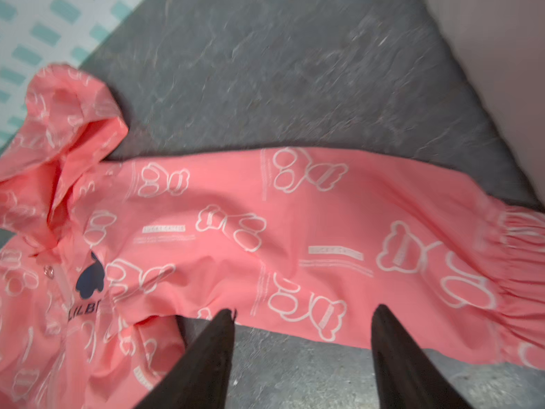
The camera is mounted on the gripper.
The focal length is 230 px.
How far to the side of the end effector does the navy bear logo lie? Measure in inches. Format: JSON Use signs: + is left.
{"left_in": 9.2}

